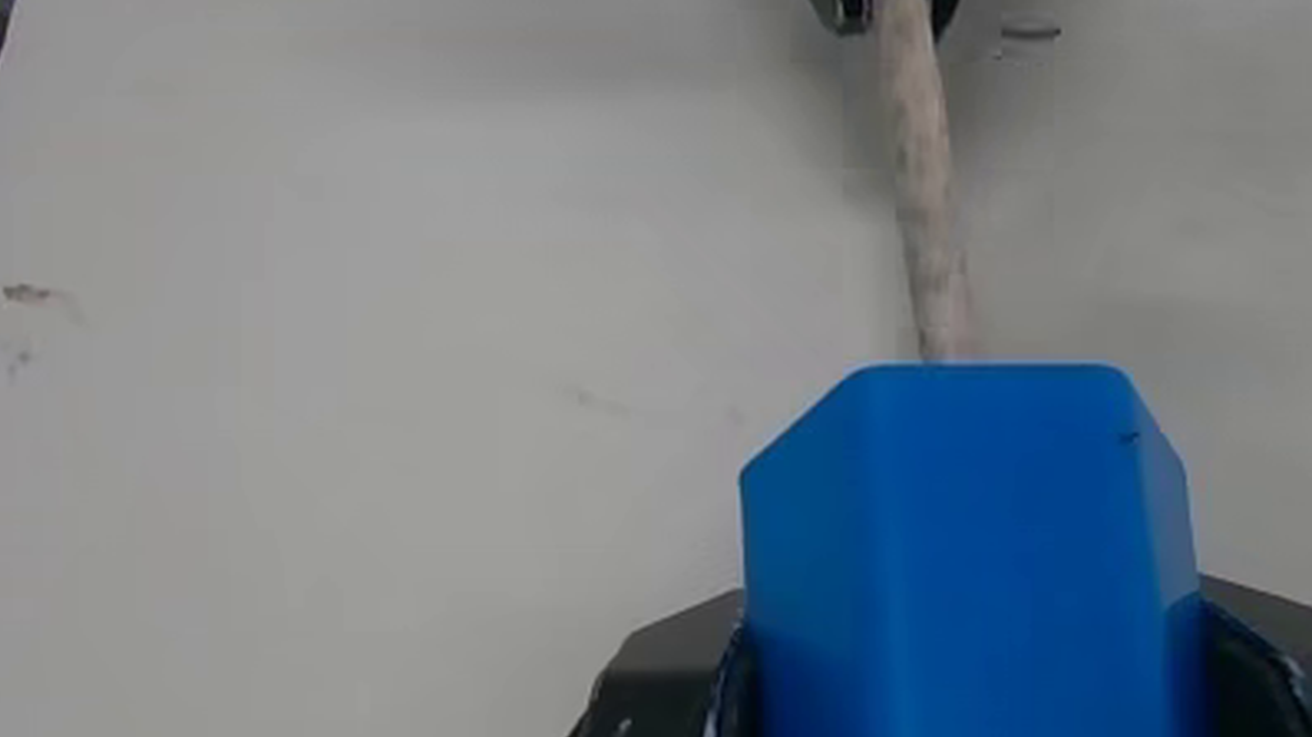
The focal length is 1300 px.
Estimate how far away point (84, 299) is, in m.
0.115
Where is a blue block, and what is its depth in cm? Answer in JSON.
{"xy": [969, 540], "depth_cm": 7.4}
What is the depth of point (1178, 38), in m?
0.125
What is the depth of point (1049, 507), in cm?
7.6
